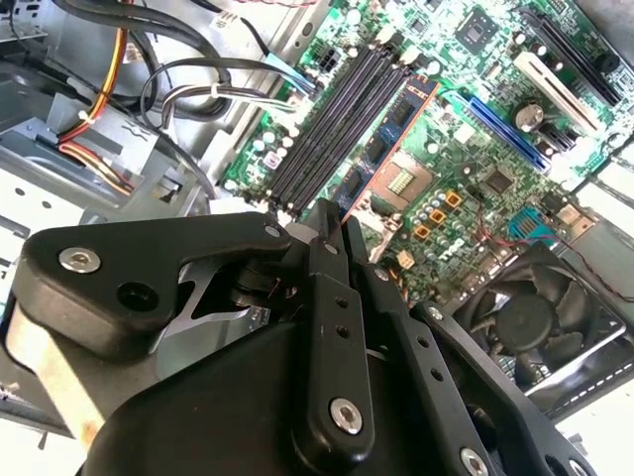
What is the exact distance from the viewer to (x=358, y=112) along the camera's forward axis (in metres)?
0.28

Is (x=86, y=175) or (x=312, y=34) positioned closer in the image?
(x=312, y=34)

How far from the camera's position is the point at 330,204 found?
15.2 centimetres

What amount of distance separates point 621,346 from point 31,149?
1.340ft

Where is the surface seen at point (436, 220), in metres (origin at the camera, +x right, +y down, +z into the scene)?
(0.101, -0.014, 0.329)

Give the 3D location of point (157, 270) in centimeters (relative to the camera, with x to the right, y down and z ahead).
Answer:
(-3.1, 0.6, 7.6)

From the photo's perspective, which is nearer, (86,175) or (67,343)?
(67,343)

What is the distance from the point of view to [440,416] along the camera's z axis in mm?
70

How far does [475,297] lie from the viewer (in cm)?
31.8

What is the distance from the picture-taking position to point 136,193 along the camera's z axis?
0.25 metres

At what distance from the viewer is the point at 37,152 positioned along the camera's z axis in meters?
0.28

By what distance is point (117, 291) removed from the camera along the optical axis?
2.66 inches

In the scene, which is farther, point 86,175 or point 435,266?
point 435,266

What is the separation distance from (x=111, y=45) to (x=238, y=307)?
0.799 feet

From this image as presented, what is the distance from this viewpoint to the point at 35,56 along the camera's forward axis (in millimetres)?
223

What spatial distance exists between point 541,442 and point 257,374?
6.1 cm

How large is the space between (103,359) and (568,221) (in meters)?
0.34
